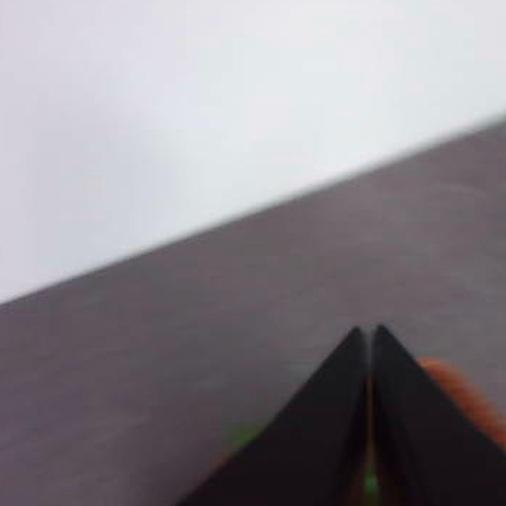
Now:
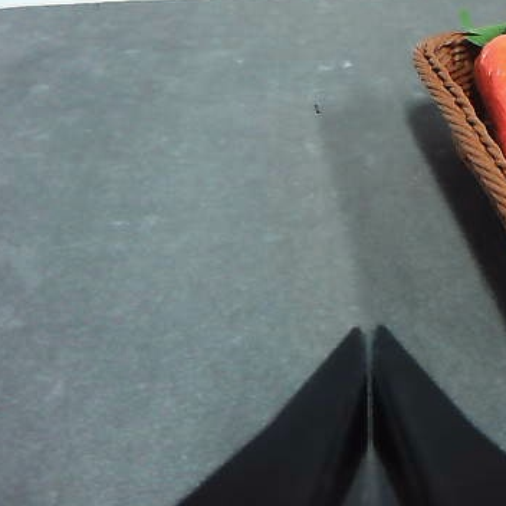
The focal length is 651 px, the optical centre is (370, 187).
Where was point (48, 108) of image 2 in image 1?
out of view
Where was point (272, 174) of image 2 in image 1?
out of view
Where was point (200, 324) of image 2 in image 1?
out of view
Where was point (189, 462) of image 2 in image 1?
out of view
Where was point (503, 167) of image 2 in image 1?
out of view
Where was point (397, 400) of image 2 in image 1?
on the gripper
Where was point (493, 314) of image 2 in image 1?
out of view
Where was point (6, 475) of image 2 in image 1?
out of view
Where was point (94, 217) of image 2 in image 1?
out of view
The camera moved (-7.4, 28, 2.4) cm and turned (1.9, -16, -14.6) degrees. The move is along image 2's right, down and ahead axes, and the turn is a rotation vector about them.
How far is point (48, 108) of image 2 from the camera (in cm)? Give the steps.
Match in image 1: out of view, so can't triangulate
Depth by eye ≈ 49.0 cm
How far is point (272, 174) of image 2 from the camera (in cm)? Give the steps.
Match in image 1: out of view, so can't triangulate
Depth by eye ≈ 40.5 cm
